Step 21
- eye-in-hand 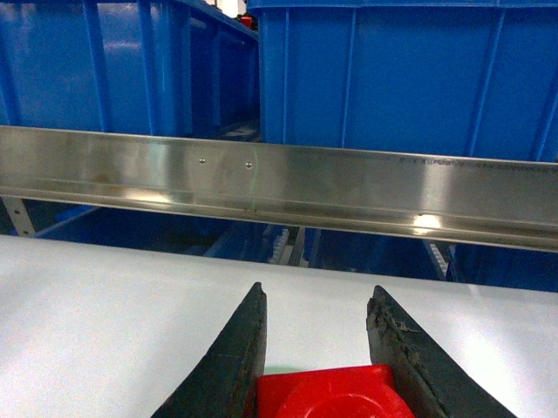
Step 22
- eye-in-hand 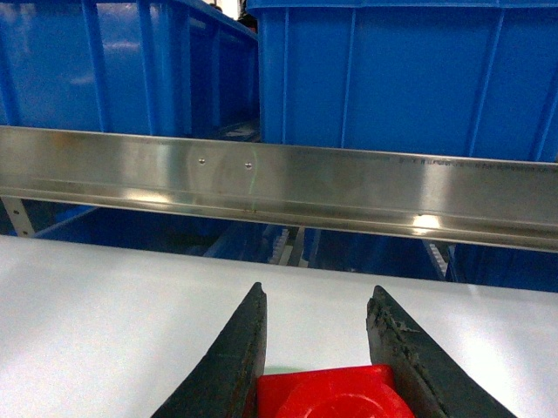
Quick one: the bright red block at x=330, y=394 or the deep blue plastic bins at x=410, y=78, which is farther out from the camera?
the deep blue plastic bins
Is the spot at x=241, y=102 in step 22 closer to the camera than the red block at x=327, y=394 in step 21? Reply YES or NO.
NO
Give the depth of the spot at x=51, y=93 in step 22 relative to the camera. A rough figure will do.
420 millimetres
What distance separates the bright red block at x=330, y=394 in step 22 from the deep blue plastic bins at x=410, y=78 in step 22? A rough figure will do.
353 millimetres
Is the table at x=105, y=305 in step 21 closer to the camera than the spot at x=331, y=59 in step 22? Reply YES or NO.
NO
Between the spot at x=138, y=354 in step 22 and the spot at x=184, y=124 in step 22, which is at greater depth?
the spot at x=184, y=124 in step 22
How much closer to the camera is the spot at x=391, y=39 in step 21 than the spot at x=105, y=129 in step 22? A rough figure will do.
79 millimetres
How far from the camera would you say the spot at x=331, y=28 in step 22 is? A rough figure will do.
345 millimetres
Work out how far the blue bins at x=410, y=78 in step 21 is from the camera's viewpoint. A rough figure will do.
351 millimetres
